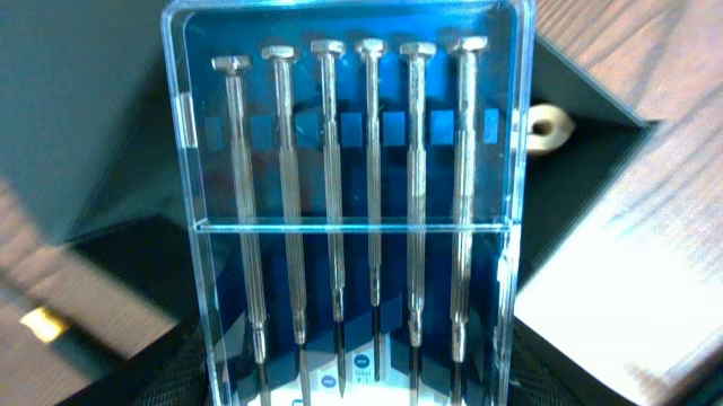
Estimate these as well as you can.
What's the distance to the point at (x=278, y=148) from the camera position? Roughly is fine. Answer in a sentence.
Answer: The scene depth at the point at (x=278, y=148) is 71 mm.
Checking: how far is the point at (x=182, y=252) from my camera right now? Roughly is fine. Answer in a sentence.
Answer: The distance between the camera and the point at (x=182, y=252) comes out to 216 mm.
The point at (x=577, y=279) and the point at (x=278, y=148): distance? Roughly is fine. Answer in a sentence.
Answer: Measured point to point, the point at (x=577, y=279) and the point at (x=278, y=148) are 248 mm apart.
Please estimate how far the point at (x=691, y=252) lies from the point at (x=524, y=317). Roughly is fine. Answer in a sentence.
Answer: From the point at (x=691, y=252) to the point at (x=524, y=317) it is 120 mm.
In this picture, how far from the camera is the point at (x=577, y=279)? Roughly is fine. Answer in a sentence.
Answer: From the viewpoint of this photo, the point at (x=577, y=279) is 248 mm away.
